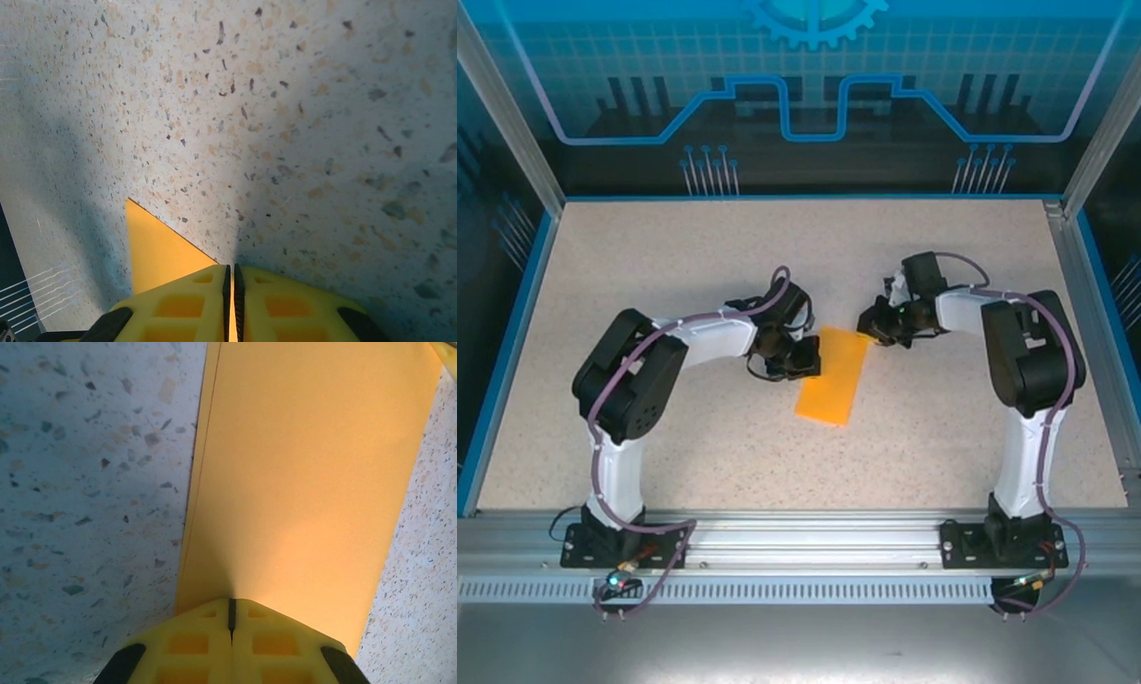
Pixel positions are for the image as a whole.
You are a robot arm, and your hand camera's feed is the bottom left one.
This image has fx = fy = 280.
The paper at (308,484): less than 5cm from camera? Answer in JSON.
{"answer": false}
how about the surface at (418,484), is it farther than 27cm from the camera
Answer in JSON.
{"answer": false}
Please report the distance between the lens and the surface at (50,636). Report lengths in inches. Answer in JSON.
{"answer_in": 2.7}
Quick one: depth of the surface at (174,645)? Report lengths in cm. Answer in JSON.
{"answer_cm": 7.0}
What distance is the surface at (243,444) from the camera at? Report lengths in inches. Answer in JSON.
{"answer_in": 3.0}
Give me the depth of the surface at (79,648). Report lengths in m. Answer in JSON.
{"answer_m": 0.072}
